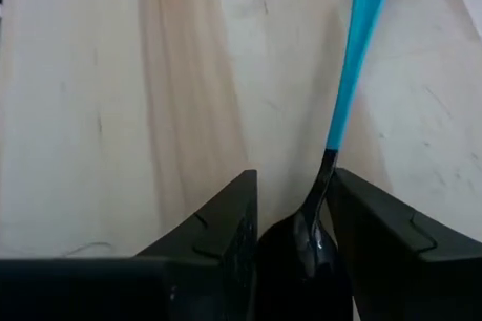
**So in this frame, is the gripper off to the right or the left of the teal handle @ (x=362, y=23)?
1) right 2) left**
2) left

**In the camera's frame, what displacement brings the blue-handled spoon @ (x=305, y=293) to where the teal handle @ (x=362, y=23) is? Give left/right, up/down and forward/back.
1) 22 mm to the right, 81 mm up, 23 mm forward 2) 22 mm to the right, 81 mm down, 23 mm forward 3) 22 mm to the left, 81 mm up, 23 mm forward 4) 22 mm to the left, 81 mm down, 23 mm forward**
1) 22 mm to the right, 81 mm up, 23 mm forward

